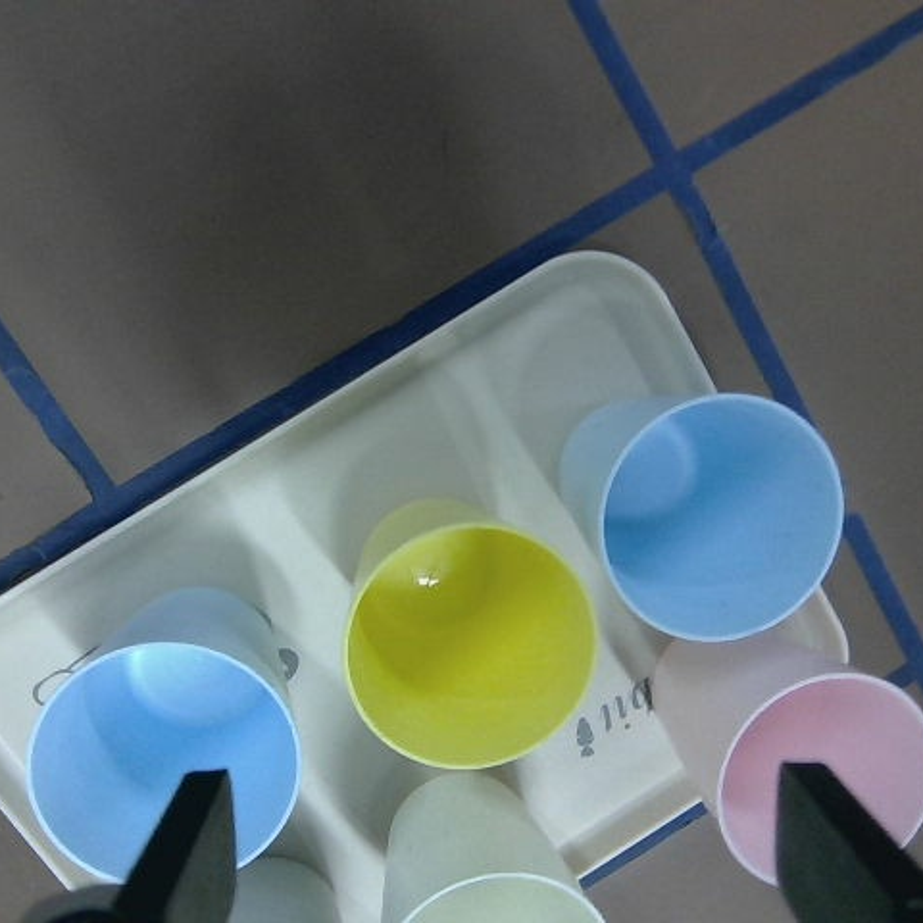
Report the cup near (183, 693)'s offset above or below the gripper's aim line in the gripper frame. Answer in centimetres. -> The gripper should go 4.6 centimetres down.
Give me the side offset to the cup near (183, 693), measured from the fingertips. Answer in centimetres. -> Around 10.5 centimetres to the left.
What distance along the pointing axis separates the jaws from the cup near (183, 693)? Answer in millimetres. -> Roughly 164 millimetres.
